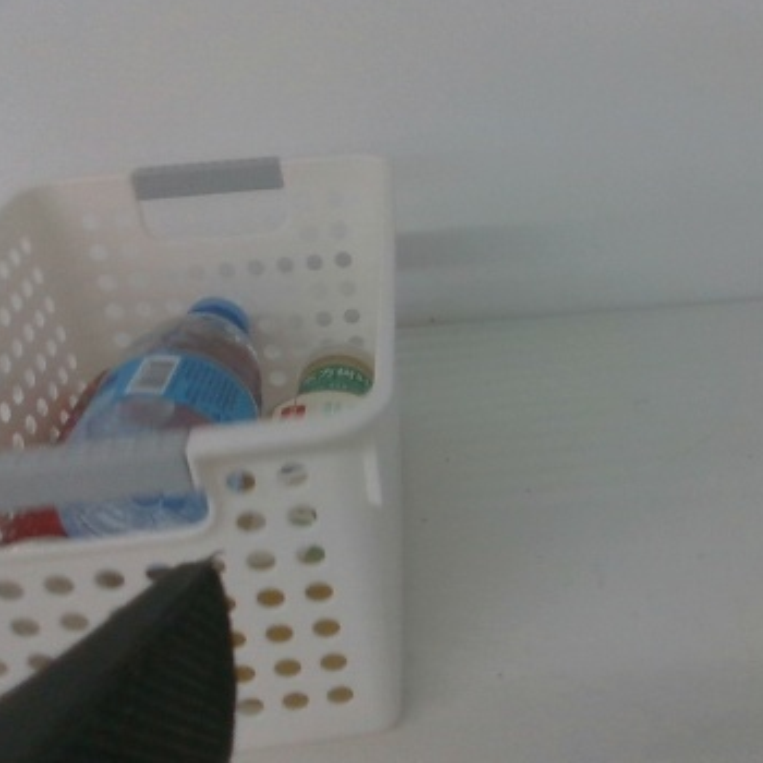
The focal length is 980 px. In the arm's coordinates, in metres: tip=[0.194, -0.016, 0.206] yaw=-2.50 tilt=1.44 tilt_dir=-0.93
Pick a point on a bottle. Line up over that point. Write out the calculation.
Bottle: at (179, 384)
Spot straight below the gripper: below the image
Gap right in the image ≈ -0.130 m
Gap up in the image ≈ 0.237 m
Image right, in the arm's axes = (cos(yaw), sin(yaw)) = (cos(-2.50), sin(-2.50)) = (-0.801, -0.598)
Image up, in the arm's axes = (-sin(yaw), cos(yaw)) = (0.598, -0.801)
Move = gap right * image right + gap up * image up = -0.130 * (-0.801, -0.598) + 0.237 * (0.598, -0.801) = (0.246, -0.112) m
Goal = tip + move = (0.194, -0.016) + (0.246, -0.112) = (0.440, -0.128) m
Distance to move = sqrt(0.246^2 + (-0.112)^2) = 0.270 m
Already lined up (within 0.02 m)? 0.270 >= 0.02, so no
